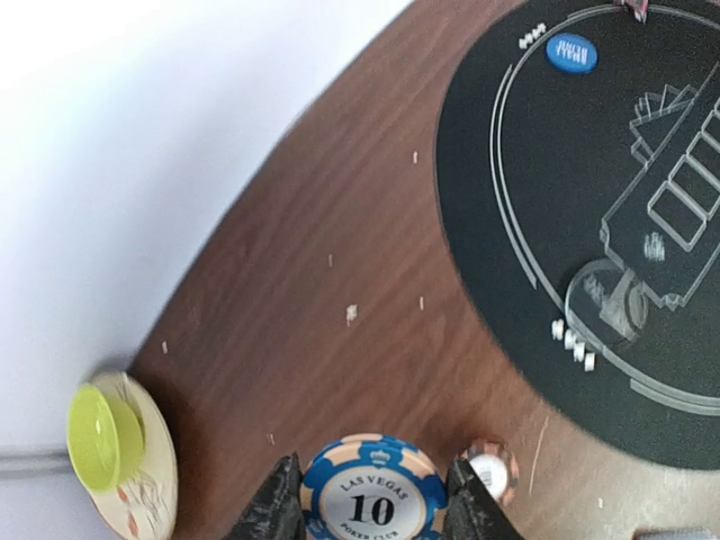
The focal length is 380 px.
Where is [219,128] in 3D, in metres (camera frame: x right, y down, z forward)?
(-0.138, -0.140, 0.311)

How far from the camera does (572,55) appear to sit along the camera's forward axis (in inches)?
10.66

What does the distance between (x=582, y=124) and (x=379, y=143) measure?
17.7 cm

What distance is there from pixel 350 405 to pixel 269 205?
0.197 m

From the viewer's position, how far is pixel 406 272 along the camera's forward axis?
11.27 inches

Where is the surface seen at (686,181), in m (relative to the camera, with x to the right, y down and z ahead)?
(0.251, -0.079, 0.221)

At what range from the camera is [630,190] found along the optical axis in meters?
0.237

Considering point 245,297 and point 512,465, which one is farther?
point 245,297

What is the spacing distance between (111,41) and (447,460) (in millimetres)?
388

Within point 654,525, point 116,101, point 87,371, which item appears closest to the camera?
point 654,525

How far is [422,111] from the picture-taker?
1.028 feet

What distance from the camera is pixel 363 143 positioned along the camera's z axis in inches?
12.82

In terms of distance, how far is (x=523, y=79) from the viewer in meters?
0.285

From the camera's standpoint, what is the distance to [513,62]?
0.959ft

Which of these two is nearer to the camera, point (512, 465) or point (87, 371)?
point (512, 465)

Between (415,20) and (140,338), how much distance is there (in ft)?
1.540

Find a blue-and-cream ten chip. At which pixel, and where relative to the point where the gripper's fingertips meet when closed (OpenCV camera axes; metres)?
(371, 495), offset (-0.001, 0.002, -0.006)

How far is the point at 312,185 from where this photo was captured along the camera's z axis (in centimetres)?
33.4
